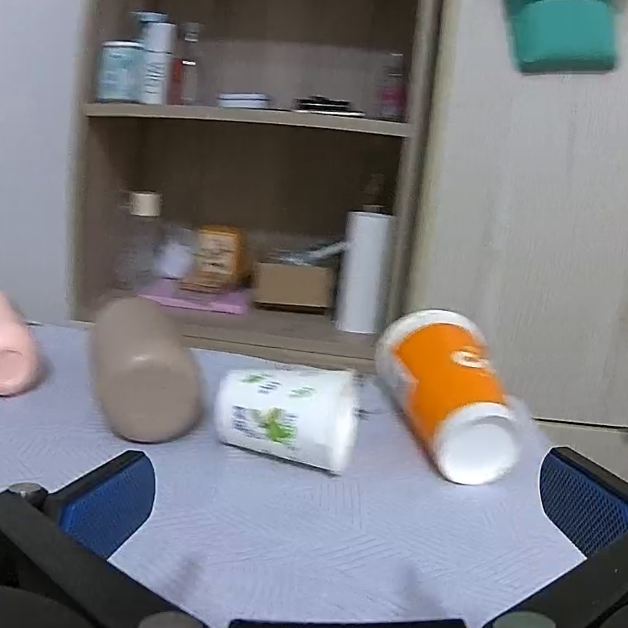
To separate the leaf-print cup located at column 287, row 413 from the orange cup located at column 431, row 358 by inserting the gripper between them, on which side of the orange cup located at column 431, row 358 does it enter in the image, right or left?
Left
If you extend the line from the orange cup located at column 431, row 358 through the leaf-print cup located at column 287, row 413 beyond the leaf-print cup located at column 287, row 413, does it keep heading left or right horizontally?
Left
